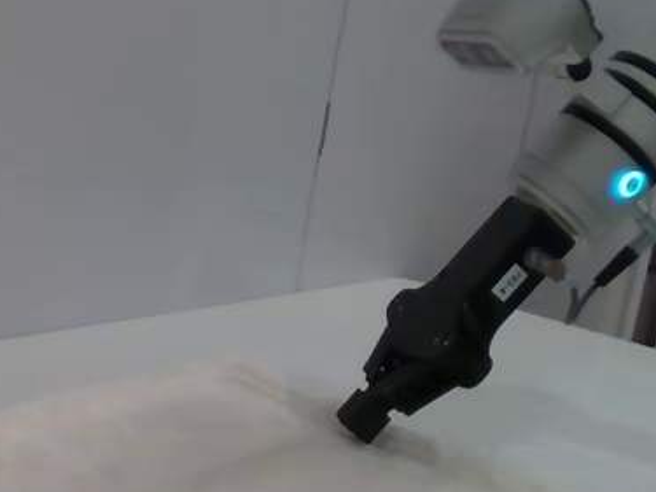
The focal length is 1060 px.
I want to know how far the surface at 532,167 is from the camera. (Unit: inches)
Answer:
20.4 in or so.
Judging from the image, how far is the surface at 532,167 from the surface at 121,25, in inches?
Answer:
Best guess: 10.9 in.
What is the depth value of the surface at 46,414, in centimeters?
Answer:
Its depth is about 51.8 cm.
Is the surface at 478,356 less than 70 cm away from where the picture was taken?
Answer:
yes
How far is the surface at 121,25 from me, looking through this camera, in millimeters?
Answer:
Maybe 647 mm.
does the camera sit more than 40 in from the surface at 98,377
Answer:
no
